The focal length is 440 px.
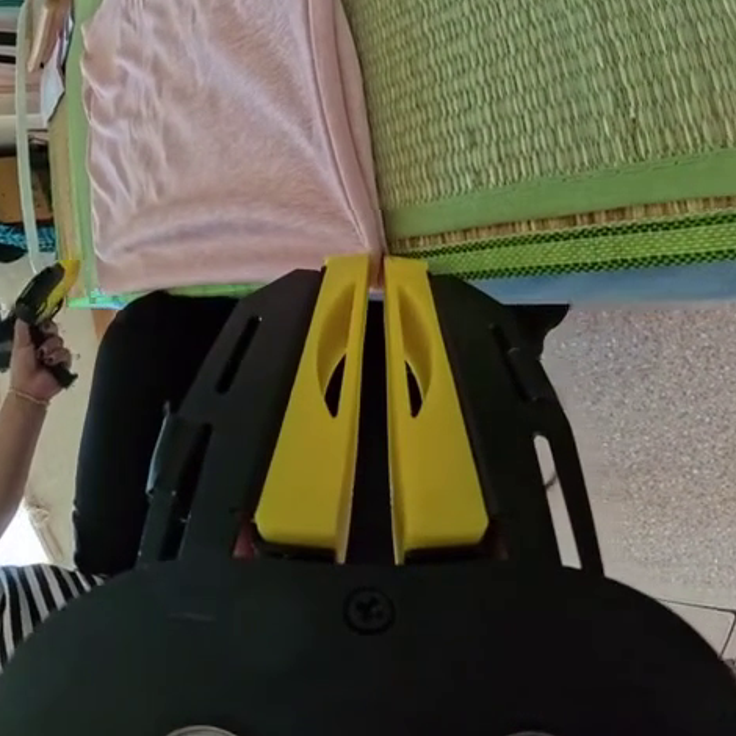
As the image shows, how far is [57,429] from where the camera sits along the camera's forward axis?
268.5 centimetres

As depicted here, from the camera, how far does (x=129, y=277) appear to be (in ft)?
1.532

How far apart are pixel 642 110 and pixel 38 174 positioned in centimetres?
271.0

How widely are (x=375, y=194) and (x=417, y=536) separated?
150mm

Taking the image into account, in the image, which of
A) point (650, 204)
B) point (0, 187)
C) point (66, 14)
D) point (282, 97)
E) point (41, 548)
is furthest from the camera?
point (41, 548)

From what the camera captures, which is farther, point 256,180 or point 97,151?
point 97,151

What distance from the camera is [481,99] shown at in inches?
5.32

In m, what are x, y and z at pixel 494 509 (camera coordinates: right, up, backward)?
(0.020, -0.023, -0.068)

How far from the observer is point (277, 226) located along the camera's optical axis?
23.8 centimetres

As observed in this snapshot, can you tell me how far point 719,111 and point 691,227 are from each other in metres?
0.035

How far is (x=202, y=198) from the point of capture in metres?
0.292

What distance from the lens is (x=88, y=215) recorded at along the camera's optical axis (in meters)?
0.637

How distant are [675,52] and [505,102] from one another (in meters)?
0.061

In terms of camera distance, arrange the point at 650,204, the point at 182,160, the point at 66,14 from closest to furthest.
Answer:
1. the point at 650,204
2. the point at 182,160
3. the point at 66,14

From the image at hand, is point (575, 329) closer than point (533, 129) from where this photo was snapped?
No

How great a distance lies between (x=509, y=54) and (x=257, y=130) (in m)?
0.162

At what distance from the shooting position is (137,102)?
36.6cm

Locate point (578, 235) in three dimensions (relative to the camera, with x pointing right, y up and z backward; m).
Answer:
(0.070, 0.041, -0.129)

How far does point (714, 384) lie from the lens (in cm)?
53.0

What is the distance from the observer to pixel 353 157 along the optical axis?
174 millimetres

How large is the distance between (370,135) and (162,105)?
264 millimetres

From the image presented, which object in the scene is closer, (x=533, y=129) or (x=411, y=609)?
(x=411, y=609)

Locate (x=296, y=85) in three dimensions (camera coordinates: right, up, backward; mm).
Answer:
(-38, 144, -192)
